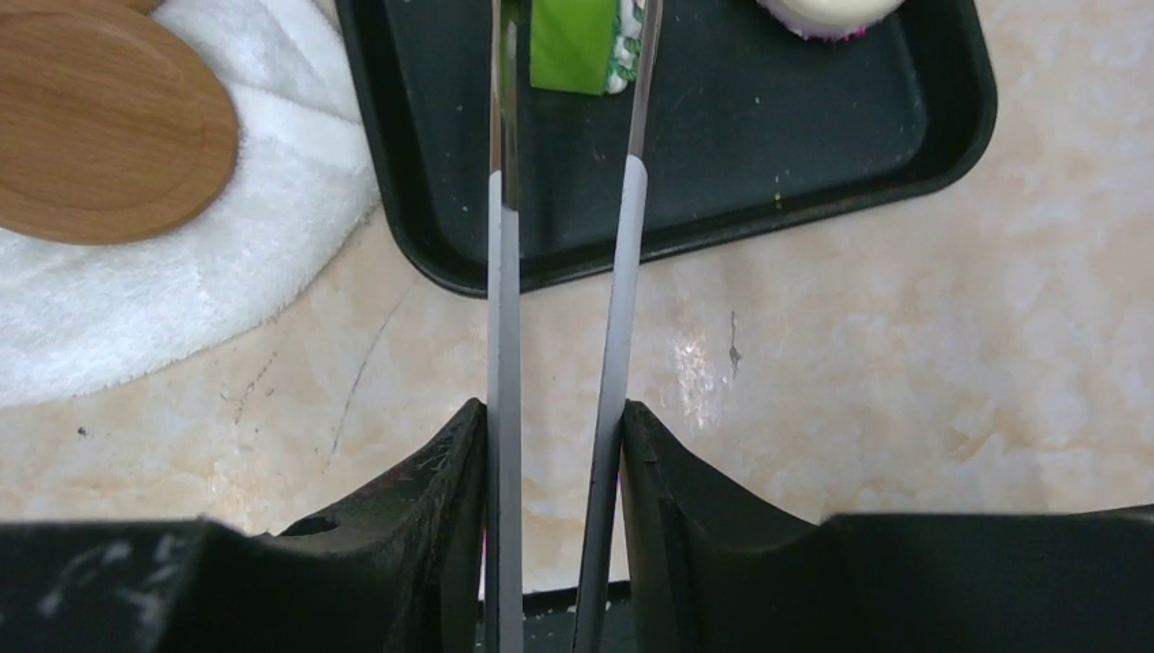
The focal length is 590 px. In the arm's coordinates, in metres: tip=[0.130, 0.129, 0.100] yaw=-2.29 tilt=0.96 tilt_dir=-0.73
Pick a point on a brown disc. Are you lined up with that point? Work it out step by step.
Brown disc: at (117, 116)
Going straight down, the gripper lands at: (561, 400)
Offset right in the picture ≈ -0.153 m
Offset up in the picture ≈ 0.097 m
Picture right, in the arm's axes = (cos(yaw), sin(yaw)) = (cos(-2.29), sin(-2.29)) = (-0.659, -0.752)
Picture up, in the arm's axes = (-sin(yaw), cos(yaw)) = (0.752, -0.659)
Move = offset right × picture right + offset up × picture up = -0.153 × (-0.659, -0.752) + 0.097 × (0.752, -0.659) = (0.174, 0.051) m
Target = tip + move = (0.130, 0.129) + (0.174, 0.051) = (0.304, 0.180) m
Length of the move = √(0.174² + 0.051²) = 0.181 m
Lined up (within 0.02 m)? 0.181 ≥ 0.02, so no
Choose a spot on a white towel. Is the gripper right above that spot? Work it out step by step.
White towel: at (109, 309)
Going straight down, the gripper lands at: (561, 400)
Offset right in the picture ≈ -0.160 m
Offset up in the picture ≈ 0.033 m
Picture right, in the arm's axes = (cos(yaw), sin(yaw)) = (cos(-2.29), sin(-2.29)) = (-0.659, -0.752)
Picture up, in the arm's axes = (-sin(yaw), cos(yaw)) = (0.752, -0.659)
Move = offset right × picture right + offset up × picture up = -0.160 × (-0.659, -0.752) + 0.033 × (0.752, -0.659) = (0.130, 0.099) m
Target = tip + move = (0.130, 0.129) + (0.130, 0.099) = (0.260, 0.228) m
Length of the move = √(0.130² + 0.099²) = 0.163 m
Lined up (within 0.02 m)? 0.163 ≥ 0.02, so no
